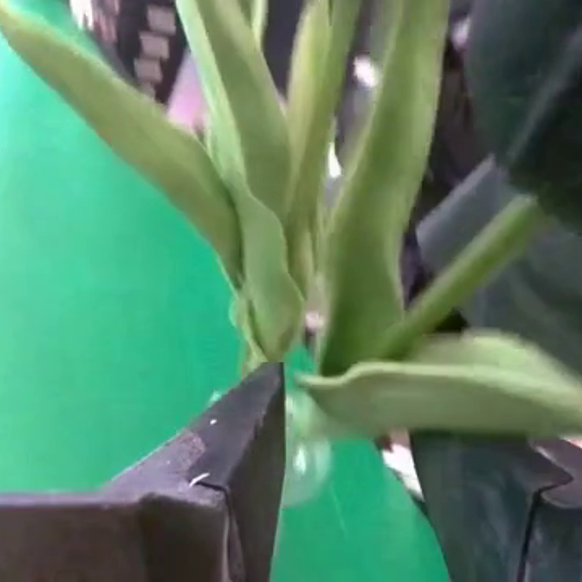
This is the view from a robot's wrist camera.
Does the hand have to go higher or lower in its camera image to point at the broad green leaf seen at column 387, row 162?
up

